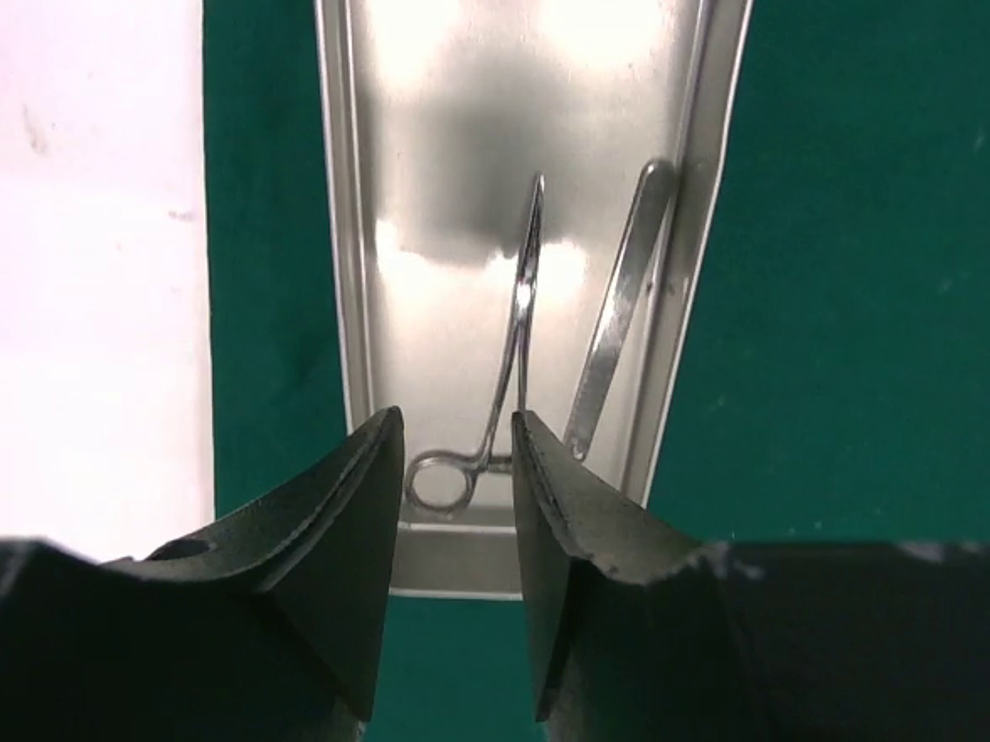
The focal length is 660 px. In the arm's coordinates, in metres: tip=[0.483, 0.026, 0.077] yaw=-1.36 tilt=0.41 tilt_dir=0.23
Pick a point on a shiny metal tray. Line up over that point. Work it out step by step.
Shiny metal tray: at (490, 59)
Spot straight below the gripper: (469, 317)
Gap right in the image ≈ 0.005 m
Gap up in the image ≈ 0.072 m
Image right, in the arm's axes = (cos(yaw), sin(yaw)) = (cos(-1.36), sin(-1.36)) = (0.209, -0.978)
Image up, in the arm's axes = (-sin(yaw), cos(yaw)) = (0.978, 0.209)
Move = gap right × image right + gap up × image up = 0.005 × (0.209, -0.978) + 0.072 × (0.978, 0.209) = (0.071, 0.010) m
New position = tip + move = (0.483, 0.026) + (0.071, 0.010) = (0.554, 0.036) m
Length of the move = √(0.071² + 0.010²) = 0.072 m
Lined up before moving (within 0.02 m)? 0.072 ≥ 0.02, so no
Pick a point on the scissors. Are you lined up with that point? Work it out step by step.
Scissors: at (475, 463)
Spot straight below the gripper: (469, 317)
Gap right in the image ≈ 0.001 m
Gap up in the image ≈ -0.056 m
Image right, in the arm's axes = (cos(yaw), sin(yaw)) = (cos(-1.36), sin(-1.36)) = (0.209, -0.978)
Image up, in the arm's axes = (-sin(yaw), cos(yaw)) = (0.978, 0.209)
Move = gap right × image right + gap up × image up = 0.001 × (0.209, -0.978) + (-0.056) × (0.978, 0.209) = (-0.055, -0.013) m
New position = tip + move = (0.483, 0.026) + (-0.055, -0.013) = (0.428, 0.013) m
Length of the move = √((-0.055)² + (-0.013)²) = 0.057 m
Lined up (within 0.02 m)? 0.057 ≥ 0.02, so no
